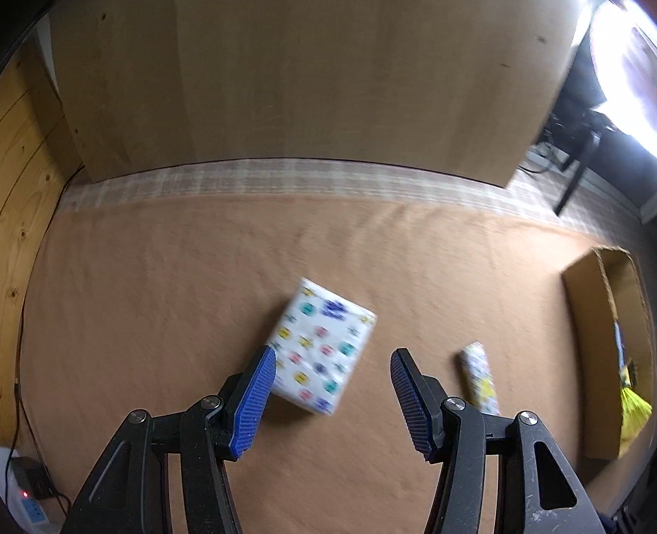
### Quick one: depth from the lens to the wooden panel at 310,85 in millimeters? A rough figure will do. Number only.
198

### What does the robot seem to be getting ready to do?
It seems to be getting ready to pick up the white package with colourful dots.

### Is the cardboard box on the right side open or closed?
The cardboard box is open.

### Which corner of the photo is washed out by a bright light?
The top right corner

